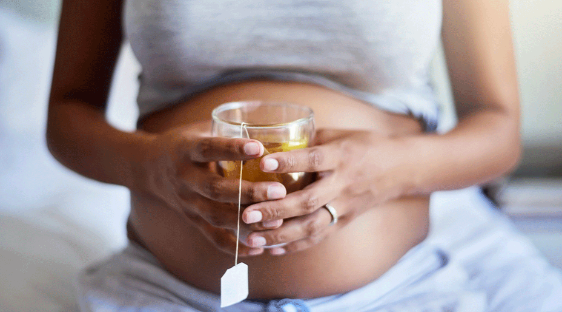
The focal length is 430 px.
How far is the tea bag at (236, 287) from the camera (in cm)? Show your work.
Opposite edges: (235, 265), (235, 303)
Real span: about 3.9 cm
Span in the image = 303 - 265 = 38 px
Depth = focal length * real span / span in the image = 430 * 3.9 / 38 = 44.1 cm
